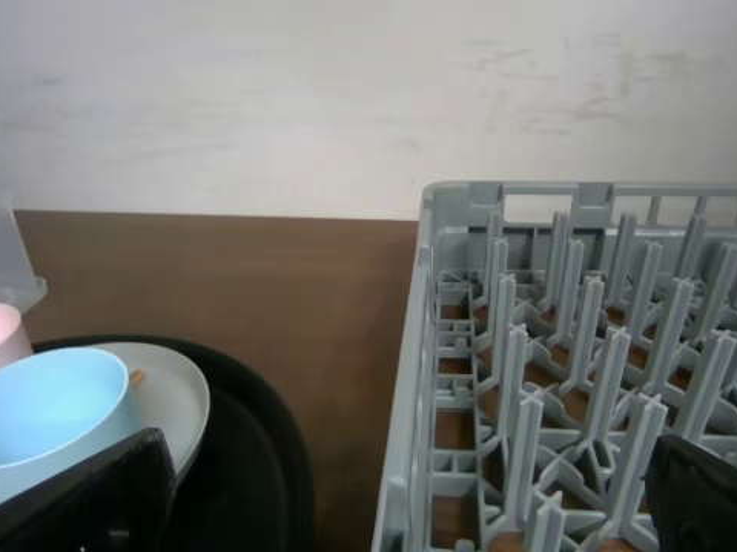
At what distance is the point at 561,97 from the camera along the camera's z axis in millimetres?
524

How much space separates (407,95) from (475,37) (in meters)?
0.09

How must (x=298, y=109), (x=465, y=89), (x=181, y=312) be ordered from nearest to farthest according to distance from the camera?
(x=181, y=312) < (x=465, y=89) < (x=298, y=109)

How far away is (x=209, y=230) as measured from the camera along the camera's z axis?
637 mm

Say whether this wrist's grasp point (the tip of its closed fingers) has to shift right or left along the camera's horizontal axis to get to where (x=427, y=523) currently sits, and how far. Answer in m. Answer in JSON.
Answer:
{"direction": "right", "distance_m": 0.023}

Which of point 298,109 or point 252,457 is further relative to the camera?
point 298,109

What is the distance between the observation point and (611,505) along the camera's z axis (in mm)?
238

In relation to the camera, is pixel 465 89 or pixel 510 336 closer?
pixel 510 336

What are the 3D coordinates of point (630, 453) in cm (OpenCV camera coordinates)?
(12.2, 8.3, 22.2)

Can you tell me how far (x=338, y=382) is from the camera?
37.4cm

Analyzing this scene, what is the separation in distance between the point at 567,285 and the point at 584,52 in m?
0.28

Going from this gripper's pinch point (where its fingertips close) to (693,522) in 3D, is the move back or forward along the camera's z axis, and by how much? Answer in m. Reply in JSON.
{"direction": "back", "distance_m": 0.018}

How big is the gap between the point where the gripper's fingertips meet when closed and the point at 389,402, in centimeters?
26.3

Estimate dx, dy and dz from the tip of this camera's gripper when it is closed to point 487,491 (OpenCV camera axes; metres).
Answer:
(0.056, 0.079, 0.164)

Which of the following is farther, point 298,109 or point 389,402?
point 298,109

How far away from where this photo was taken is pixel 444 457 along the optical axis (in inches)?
11.08

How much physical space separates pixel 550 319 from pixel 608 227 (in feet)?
0.34

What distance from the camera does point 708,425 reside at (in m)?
0.30

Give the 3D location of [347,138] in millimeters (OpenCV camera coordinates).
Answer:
(-24, -163, 596)

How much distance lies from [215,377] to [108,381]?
0.302ft

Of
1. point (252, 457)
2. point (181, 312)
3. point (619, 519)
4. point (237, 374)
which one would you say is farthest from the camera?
point (181, 312)

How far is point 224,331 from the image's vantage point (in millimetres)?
442

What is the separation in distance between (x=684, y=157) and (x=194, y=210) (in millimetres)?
605

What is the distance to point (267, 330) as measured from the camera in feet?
1.44

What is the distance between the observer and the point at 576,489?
255 mm

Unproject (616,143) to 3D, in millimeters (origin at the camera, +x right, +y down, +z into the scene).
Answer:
(277, -148, 534)

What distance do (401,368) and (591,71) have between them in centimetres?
44.1
